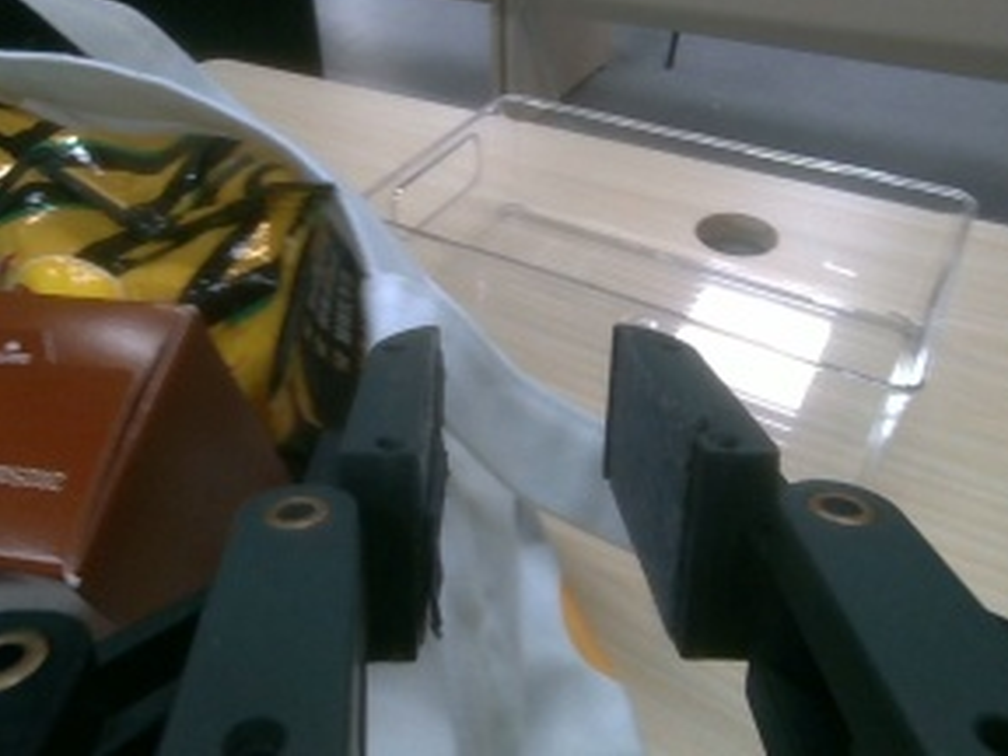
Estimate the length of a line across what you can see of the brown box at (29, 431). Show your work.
Real size ≈ 4.8 cm
Endpoints: (3, 578), (54, 299)
Size in the image = √((54 - 3)² + (578 - 299)²) = 284 px
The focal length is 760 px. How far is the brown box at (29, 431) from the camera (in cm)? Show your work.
Distance from the camera = focal length × real size / size in the image = 760 × 4.8 / 284 = 12.8 cm
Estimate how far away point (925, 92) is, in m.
2.002
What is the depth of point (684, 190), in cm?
51.4
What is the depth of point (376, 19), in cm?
257.8
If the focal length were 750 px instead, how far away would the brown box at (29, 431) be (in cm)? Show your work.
Distance from the camera = focal length × real size / size in the image = 750 × 4.8 / 284 = 12.7 cm
